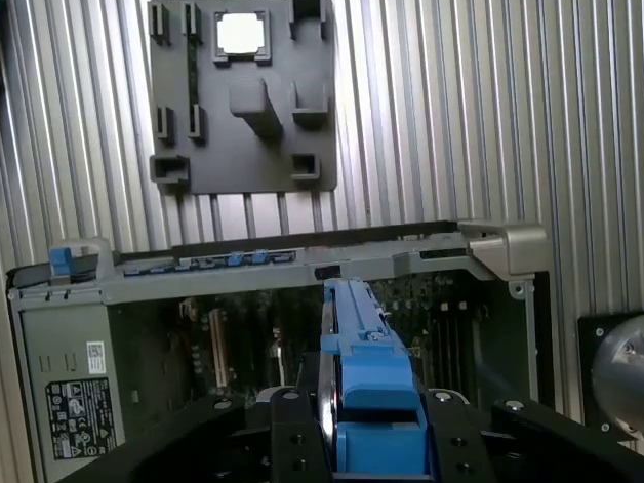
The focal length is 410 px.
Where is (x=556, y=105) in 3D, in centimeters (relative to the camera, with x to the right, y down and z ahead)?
(26.9, -15.7, 46.4)

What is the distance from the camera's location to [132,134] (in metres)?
0.461

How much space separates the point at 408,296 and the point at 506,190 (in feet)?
0.548

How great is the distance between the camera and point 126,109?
46.0 cm

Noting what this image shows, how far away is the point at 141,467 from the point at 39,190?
489 mm

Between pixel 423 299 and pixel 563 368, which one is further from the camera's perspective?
pixel 563 368

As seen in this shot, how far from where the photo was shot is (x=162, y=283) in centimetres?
30.4

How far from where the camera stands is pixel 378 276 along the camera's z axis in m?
0.307

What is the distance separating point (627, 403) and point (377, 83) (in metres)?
0.463

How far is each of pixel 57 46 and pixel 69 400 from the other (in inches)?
15.25

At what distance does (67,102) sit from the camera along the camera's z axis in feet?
1.507

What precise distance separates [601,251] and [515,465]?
18.46 inches

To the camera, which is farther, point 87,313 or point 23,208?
point 23,208

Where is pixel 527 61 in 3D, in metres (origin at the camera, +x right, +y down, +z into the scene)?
(0.235, -0.206, 0.462)

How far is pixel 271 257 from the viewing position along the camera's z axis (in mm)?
340

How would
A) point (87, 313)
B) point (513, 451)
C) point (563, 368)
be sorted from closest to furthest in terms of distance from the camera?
point (513, 451) → point (87, 313) → point (563, 368)

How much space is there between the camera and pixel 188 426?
95mm

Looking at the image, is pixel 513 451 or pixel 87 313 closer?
pixel 513 451

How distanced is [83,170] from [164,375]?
252 mm

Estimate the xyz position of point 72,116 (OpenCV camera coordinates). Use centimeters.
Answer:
(-28.5, -14.3, 46.0)

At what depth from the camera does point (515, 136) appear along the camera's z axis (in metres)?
0.465

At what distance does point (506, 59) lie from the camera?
462 mm

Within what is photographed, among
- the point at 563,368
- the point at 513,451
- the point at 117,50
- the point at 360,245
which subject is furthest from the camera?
the point at 563,368
